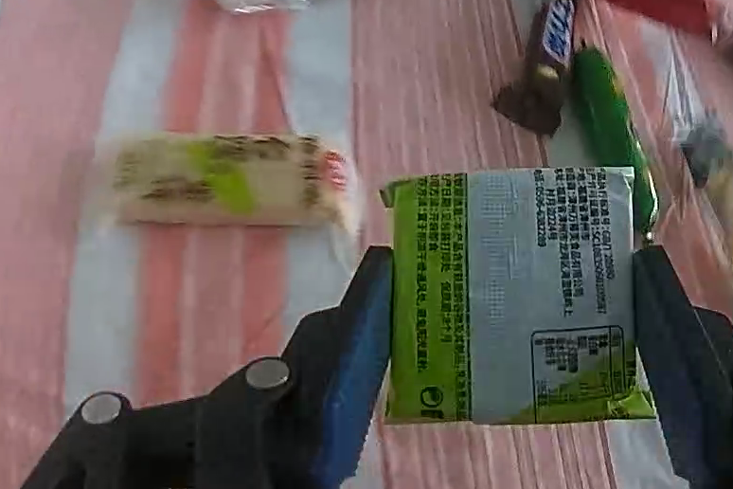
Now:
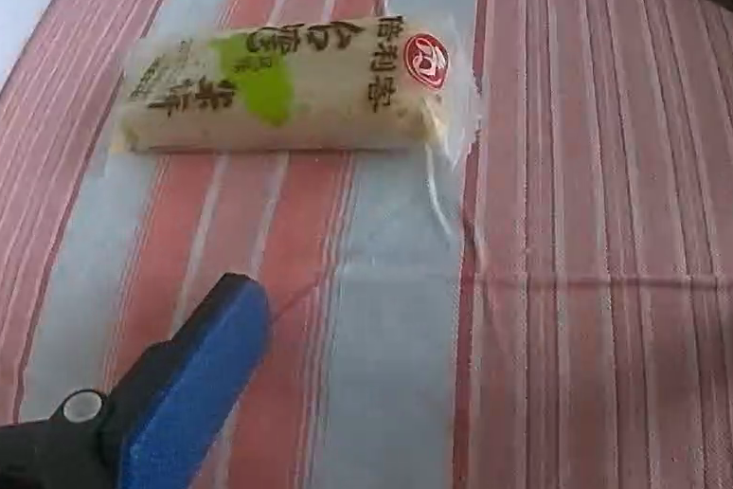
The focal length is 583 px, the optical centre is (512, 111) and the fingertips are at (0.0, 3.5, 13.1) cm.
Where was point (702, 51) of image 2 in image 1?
[497, 154]
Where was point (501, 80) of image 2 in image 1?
[372, 174]
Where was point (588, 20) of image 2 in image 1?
[425, 130]
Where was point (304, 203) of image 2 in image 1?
[259, 264]
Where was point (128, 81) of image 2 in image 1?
[103, 166]
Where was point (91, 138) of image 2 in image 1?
[74, 208]
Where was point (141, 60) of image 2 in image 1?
[110, 148]
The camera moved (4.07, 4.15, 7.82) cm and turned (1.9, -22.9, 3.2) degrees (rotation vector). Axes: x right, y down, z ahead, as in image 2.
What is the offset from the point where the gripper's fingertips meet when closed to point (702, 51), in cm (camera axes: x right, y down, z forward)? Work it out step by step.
In image 1: (497, 154)
Lens distortion: small
With the camera's turn undone = (497, 154) rotated by (-1.9, 22.9, -3.2) degrees = (744, 172)
Shift in y = 172 − 51 = 121 px
Pixels from centre = 172 − 111 = 61 px
Depth = (focal length × move down − pixels from centre × move ahead) ÷ shift = (583 × 4.15 − 61 × 7.82) ÷ 121 = (2419.45 − 477.02) ÷ 121 = 1942.43 ÷ 121 = 16.1 cm
Right of the camera ≈ 5.4 cm
Down from the camera ≈ -1.7 cm
From the fingertips = (right, down, depth) − fingertips = (5.4, -1.7, 16.1) − (0.0, 3.5, 13.1) = (5.4, -5.2, 3.0) cm
Is that point where the fingertips would close? no
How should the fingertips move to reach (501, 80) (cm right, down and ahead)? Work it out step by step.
In image 1: (372, 174)
Lens distortion: small
With the camera's turn undone = (372, 174) rotated by (-1.9, 22.9, -3.2) degrees = (613, 194)
Shift in y = 194 − 80 = 114 px
Pixels from centre = 194 − 111 = 83 px
Depth = (focal length × move down − pixels from centre × move ahead) ÷ shift = (583 × 4.15 − 83 × 7.82) ÷ 114 = (2419.45 − 649.06) ÷ 114 = 1770.39 ÷ 114 = 15.5 cm
Right of the camera = (x − centre x) × depth ÷ focal length = (501 − 512) × 15.5 ÷ 583 = -0.3 cm
Down from the camera = (y − centre y) × depth ÷ focal length = (80 − 111) × 15.5 ÷ 583 = -0.8 cm
From the fingertips = (right, down, depth) − fingertips = (-0.3, -0.8, 15.5) − (0.0, 3.5, 13.1) = (-0.3, -4.3, 2.4) cm
Is that point where the fingertips would close? no
